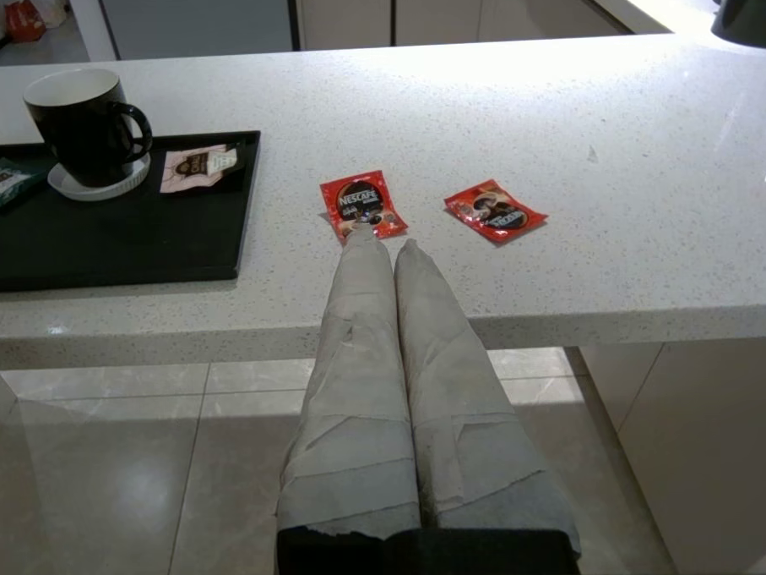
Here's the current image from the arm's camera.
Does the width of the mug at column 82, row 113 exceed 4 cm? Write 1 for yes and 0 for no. 1
